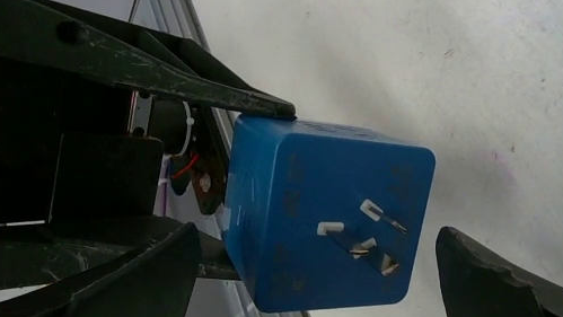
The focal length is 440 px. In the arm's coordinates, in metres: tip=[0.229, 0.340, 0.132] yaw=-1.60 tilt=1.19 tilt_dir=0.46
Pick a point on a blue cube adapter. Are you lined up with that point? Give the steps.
Blue cube adapter: at (325, 205)
Spot straight below the gripper: (317, 233)
Error right in the image: about 0.008 m
Error up in the image: about 0.009 m
Image right, in the arm's axes = (cos(yaw), sin(yaw)) = (cos(-1.60), sin(-1.60)) = (-0.029, -1.000)
Image up, in the arm's axes = (-sin(yaw), cos(yaw)) = (1.000, -0.029)
Move = error right * image right + error up * image up = 0.008 * (-0.029, -1.000) + 0.009 * (1.000, -0.029) = (0.009, -0.008) m
New position = tip + move = (0.229, 0.340) + (0.009, -0.008) = (0.238, 0.332) m
Length of the move = sqrt(0.009^2 + (-0.008)^2) = 0.012 m
Lined up (within 0.02 m)? 0.012 < 0.02, so yes
